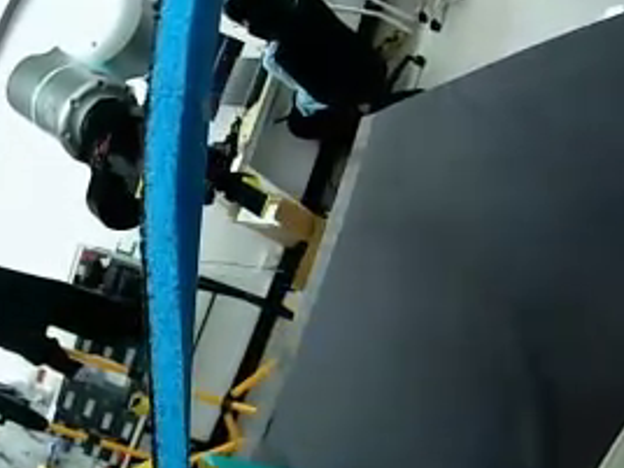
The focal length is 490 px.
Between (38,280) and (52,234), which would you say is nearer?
(38,280)

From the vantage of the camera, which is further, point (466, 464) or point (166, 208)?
point (466, 464)

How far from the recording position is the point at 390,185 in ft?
2.784

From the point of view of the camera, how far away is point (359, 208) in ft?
3.059

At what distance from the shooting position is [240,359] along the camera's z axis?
3.271 m

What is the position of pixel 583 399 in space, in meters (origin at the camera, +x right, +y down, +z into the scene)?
(0.238, 0.126, 0.354)

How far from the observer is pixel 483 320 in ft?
1.686

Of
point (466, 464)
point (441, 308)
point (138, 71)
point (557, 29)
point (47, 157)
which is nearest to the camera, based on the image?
point (466, 464)

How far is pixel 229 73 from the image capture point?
9.957ft

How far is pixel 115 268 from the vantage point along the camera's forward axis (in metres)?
2.580

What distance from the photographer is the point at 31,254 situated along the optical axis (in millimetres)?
2787

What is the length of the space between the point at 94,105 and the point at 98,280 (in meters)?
2.376

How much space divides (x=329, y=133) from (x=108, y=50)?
2.249m

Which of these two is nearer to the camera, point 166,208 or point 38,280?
point 166,208

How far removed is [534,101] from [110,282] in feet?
8.178

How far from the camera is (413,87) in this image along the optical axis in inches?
106.89

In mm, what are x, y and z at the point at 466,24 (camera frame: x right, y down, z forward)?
(859, -1072, 2322)

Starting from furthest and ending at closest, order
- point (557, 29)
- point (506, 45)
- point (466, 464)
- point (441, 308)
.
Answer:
point (506, 45) → point (557, 29) → point (441, 308) → point (466, 464)

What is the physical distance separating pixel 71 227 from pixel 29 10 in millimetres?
1591

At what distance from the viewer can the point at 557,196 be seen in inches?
18.57

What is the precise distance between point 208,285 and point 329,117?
4.009ft

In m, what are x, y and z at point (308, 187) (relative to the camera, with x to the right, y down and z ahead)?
(-0.018, -0.302, 3.225)

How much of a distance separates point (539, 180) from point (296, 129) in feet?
7.369
